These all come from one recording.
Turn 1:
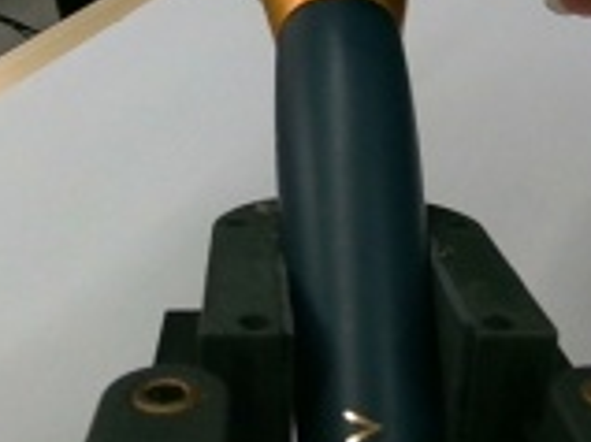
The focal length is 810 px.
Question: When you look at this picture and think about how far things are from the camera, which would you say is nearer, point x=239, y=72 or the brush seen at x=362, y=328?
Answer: the brush seen at x=362, y=328

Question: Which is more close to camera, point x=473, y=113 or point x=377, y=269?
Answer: point x=377, y=269

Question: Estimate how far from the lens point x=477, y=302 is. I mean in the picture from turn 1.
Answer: approximately 81 millimetres

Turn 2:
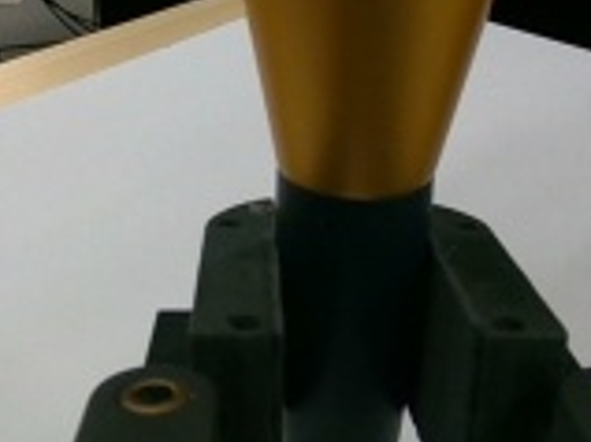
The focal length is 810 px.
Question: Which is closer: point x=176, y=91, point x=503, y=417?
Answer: point x=503, y=417

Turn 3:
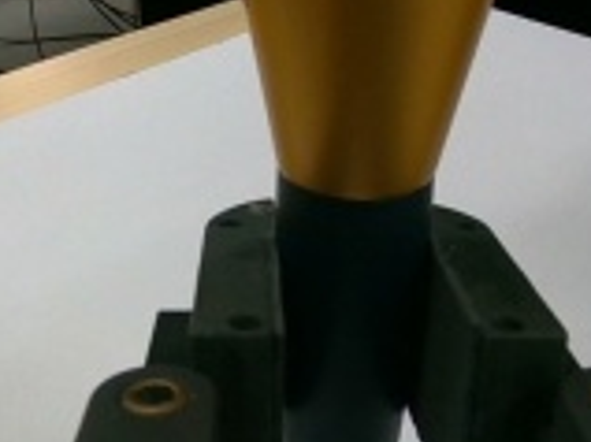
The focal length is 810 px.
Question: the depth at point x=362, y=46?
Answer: approximately 67 millimetres

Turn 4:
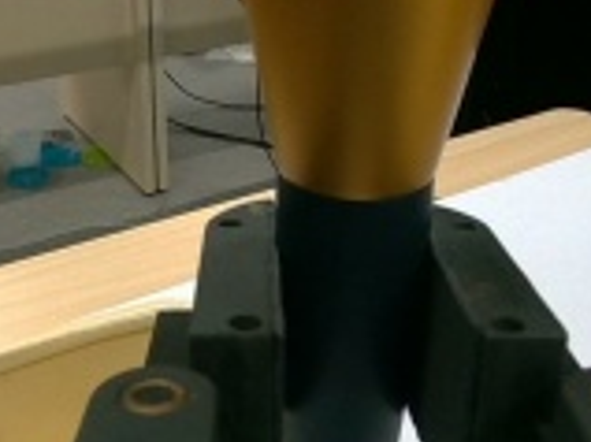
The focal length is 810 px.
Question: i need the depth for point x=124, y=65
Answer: approximately 1716 millimetres

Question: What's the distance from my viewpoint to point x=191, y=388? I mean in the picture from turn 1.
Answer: approximately 71 millimetres

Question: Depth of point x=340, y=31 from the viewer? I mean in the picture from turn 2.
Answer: approximately 68 millimetres

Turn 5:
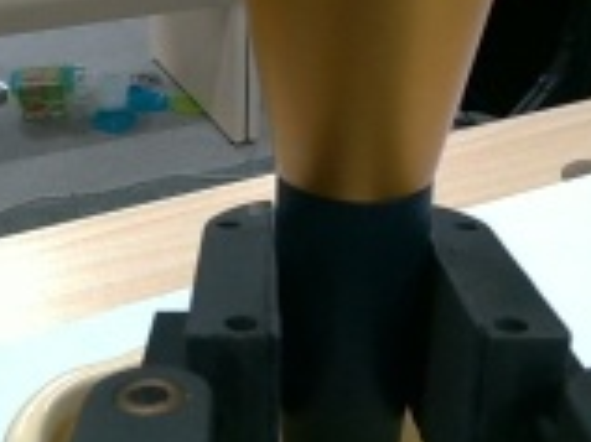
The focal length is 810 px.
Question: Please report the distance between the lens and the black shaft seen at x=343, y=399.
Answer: approximately 94 millimetres

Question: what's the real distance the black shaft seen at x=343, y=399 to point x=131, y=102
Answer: approximately 1904 millimetres

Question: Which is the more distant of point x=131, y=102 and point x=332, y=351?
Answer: point x=131, y=102

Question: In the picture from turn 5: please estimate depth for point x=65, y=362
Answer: approximately 285 millimetres

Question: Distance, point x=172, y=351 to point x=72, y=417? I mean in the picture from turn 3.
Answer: approximately 203 millimetres

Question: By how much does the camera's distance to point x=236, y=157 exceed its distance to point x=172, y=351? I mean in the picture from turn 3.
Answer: approximately 336 millimetres

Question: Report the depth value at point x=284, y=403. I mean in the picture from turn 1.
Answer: approximately 78 millimetres

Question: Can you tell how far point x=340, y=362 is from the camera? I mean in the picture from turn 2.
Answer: approximately 89 millimetres

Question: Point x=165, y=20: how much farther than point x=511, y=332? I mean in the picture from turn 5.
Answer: approximately 1907 millimetres

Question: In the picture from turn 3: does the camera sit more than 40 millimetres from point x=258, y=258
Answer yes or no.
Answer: yes

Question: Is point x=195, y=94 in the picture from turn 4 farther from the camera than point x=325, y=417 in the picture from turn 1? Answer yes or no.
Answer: yes

